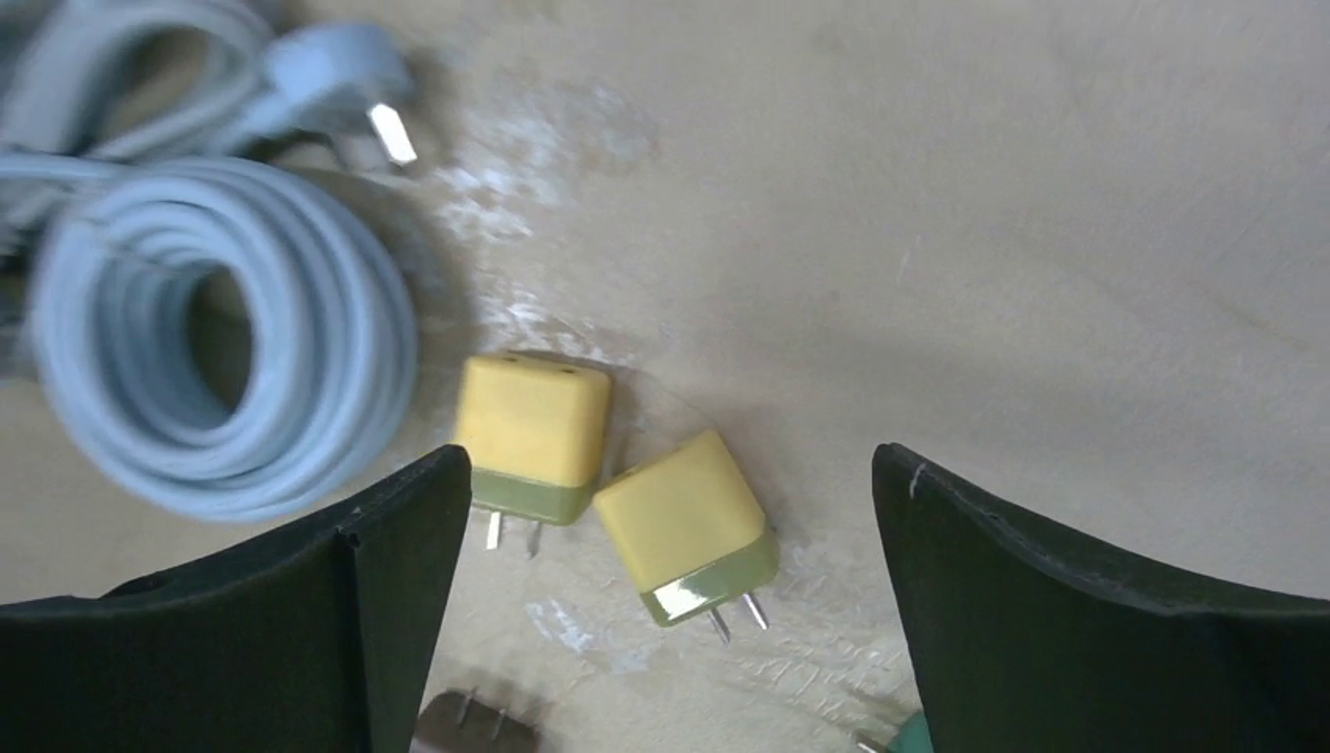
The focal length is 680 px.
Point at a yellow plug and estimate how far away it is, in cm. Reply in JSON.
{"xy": [681, 513], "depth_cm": 19.3}
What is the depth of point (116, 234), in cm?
18.3
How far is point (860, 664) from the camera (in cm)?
21.9
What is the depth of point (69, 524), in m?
0.258
